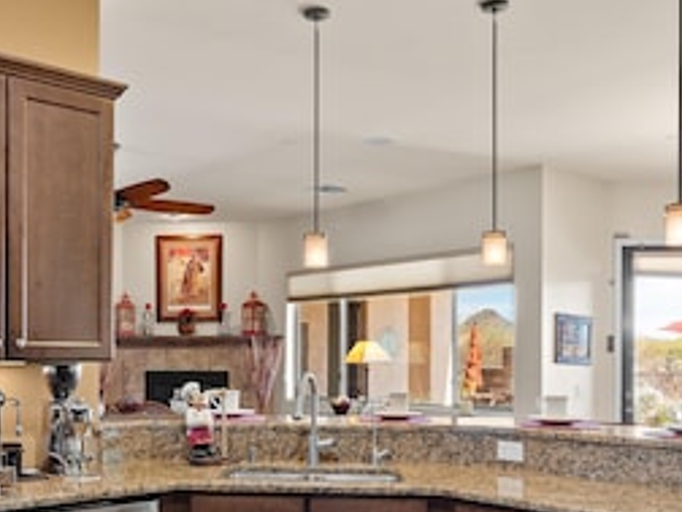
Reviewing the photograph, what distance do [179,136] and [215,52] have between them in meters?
1.71

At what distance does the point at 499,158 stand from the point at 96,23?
398 centimetres

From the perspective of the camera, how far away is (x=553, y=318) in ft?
23.1

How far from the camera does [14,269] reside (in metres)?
2.94

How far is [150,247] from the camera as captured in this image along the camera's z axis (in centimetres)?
925

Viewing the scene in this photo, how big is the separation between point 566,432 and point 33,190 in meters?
2.28

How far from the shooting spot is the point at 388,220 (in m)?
8.27

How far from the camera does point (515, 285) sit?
7.22 metres

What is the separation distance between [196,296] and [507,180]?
3.61 metres

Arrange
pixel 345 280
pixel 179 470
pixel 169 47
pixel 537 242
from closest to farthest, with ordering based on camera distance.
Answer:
1. pixel 179 470
2. pixel 169 47
3. pixel 537 242
4. pixel 345 280

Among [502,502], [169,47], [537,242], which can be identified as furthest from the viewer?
[537,242]

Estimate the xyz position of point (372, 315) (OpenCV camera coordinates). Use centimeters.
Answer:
(30, 65, 868)

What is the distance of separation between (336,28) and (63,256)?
1868 mm

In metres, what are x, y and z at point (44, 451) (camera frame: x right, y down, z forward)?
(-1.22, 0.80, 3.23)

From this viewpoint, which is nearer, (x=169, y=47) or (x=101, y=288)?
(x=101, y=288)

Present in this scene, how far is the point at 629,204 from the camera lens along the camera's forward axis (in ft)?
25.8

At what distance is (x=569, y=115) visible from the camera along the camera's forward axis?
5739 mm

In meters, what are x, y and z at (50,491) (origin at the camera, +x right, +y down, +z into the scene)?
(-1.01, 0.82, 2.71)

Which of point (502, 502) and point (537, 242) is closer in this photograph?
point (502, 502)

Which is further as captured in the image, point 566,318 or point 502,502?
point 566,318

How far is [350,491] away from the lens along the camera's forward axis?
300 cm

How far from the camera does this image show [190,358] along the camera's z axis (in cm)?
897

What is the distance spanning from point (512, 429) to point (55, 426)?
1.89 meters
